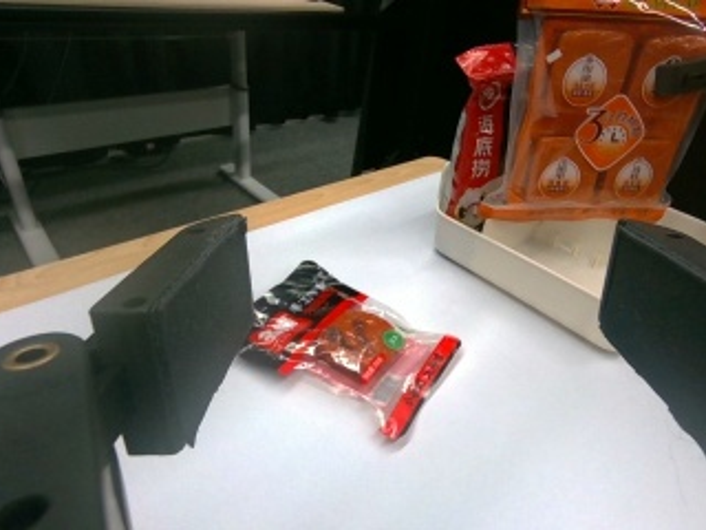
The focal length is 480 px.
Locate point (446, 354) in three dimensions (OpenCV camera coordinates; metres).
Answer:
(0.073, 0.069, 0.364)

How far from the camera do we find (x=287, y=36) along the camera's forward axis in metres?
2.350

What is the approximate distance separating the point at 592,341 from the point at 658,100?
201 mm

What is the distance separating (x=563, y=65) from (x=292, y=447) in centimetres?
33.1

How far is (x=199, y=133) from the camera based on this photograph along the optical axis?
2.394 m

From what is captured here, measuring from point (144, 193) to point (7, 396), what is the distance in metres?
2.022

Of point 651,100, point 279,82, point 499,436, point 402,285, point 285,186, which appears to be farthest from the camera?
point 279,82

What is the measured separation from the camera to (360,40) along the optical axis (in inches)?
103.31

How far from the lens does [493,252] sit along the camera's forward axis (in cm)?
43.1

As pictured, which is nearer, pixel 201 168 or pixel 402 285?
pixel 402 285

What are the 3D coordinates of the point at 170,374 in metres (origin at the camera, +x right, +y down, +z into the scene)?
(-0.027, 0.016, 0.073)

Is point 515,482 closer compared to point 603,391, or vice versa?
point 515,482

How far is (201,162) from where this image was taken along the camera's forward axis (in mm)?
2189

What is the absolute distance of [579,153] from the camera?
1.254ft

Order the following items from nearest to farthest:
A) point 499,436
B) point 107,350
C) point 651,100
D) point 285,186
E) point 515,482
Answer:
point 107,350 < point 515,482 < point 499,436 < point 651,100 < point 285,186

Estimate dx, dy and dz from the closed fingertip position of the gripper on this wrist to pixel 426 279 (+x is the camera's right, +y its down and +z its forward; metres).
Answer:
(0.058, 0.018, 0.353)

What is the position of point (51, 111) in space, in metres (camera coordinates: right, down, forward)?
(-0.900, -0.461, 1.521)

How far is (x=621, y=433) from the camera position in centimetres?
32.4

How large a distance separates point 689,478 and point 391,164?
1482 millimetres

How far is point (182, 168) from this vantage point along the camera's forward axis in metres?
2.114

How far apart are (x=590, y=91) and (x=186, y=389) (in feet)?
1.240

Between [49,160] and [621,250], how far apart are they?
225.8cm

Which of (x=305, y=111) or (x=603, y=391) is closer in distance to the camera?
(x=603, y=391)

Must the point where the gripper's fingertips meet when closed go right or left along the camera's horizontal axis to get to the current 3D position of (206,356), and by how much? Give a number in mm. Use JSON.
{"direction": "left", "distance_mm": 40}

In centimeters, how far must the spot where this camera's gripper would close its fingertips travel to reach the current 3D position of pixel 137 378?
6.1

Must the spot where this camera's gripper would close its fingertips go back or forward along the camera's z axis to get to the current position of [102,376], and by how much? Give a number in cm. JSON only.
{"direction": "back", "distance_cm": 3.7}

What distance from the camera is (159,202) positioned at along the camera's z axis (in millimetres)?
1865
